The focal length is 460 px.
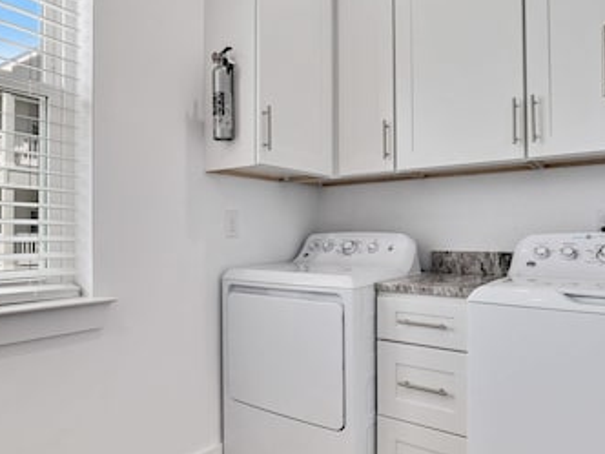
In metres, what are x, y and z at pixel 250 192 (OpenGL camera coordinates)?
(-0.25, 0.17, -2.25)

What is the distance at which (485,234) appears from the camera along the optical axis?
85.5 inches

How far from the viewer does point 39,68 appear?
1.51m

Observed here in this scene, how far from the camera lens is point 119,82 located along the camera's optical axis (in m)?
1.68

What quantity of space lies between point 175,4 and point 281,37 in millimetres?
444

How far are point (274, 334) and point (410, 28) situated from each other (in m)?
1.41

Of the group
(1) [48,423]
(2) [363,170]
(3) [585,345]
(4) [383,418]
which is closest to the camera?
(3) [585,345]

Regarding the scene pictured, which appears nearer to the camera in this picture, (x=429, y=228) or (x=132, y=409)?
(x=132, y=409)

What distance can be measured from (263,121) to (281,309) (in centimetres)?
75

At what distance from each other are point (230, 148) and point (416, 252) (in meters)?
1.00

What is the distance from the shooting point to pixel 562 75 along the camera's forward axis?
1.68 metres

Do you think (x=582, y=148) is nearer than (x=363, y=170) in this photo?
Yes

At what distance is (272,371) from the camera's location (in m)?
1.89

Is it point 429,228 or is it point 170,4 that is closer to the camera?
point 170,4

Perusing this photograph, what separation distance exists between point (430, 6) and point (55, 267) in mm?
1772

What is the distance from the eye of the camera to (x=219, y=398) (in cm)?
207

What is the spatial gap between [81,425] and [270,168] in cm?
120

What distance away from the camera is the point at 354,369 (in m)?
1.70

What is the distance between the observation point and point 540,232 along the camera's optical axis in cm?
204

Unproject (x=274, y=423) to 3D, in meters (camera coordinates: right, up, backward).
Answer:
(-0.12, -0.81, -1.88)

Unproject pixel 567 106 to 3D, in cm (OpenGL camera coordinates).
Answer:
(94, 42, -167)

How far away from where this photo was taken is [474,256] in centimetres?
218

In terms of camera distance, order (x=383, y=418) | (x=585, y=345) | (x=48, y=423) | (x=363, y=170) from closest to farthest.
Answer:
1. (x=585, y=345)
2. (x=48, y=423)
3. (x=383, y=418)
4. (x=363, y=170)
